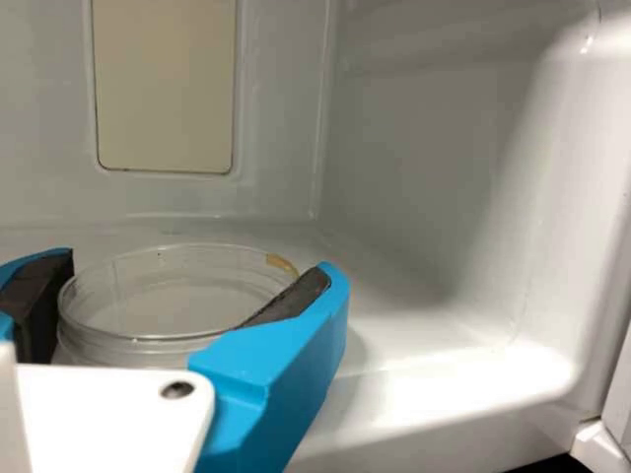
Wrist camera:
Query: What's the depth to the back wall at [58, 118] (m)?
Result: 0.314
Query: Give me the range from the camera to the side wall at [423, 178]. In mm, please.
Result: 263
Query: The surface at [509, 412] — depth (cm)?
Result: 16.4
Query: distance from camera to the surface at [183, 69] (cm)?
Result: 33.7
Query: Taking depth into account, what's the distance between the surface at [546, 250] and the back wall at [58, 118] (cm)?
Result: 31.7
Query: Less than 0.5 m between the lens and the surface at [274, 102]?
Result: Yes
